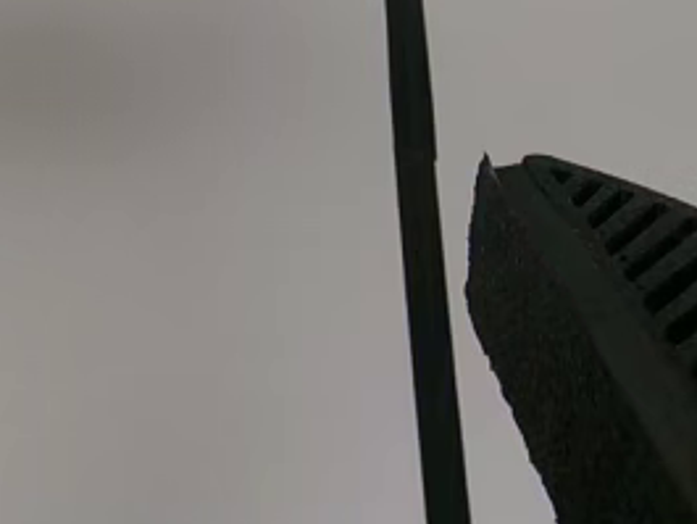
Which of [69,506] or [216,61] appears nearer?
[69,506]

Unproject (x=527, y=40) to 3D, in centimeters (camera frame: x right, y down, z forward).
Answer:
(8.7, -10.9, 51.3)

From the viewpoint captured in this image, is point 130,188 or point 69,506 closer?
point 69,506

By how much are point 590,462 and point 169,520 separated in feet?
1.157

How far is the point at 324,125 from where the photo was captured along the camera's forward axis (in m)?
0.483

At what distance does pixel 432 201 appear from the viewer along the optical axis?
1.574 feet

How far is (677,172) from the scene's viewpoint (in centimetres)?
50.5

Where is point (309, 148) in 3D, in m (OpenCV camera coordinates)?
(-0.019, -0.052, 0.478)

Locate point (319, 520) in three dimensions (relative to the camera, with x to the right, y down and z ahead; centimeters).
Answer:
(-1.3, 10.1, 43.1)

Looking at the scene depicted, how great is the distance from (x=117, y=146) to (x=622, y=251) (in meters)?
0.388

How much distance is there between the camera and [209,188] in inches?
18.27

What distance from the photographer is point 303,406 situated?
44.3 centimetres

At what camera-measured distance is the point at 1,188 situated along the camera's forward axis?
1.468 ft

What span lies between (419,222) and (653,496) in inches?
15.66

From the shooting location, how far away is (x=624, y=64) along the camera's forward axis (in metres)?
0.518

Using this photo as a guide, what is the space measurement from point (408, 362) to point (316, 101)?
0.126 meters

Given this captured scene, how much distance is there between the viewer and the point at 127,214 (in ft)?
1.489

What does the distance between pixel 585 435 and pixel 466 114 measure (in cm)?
41.5

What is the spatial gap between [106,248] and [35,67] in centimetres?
9.7

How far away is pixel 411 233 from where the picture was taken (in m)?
0.473
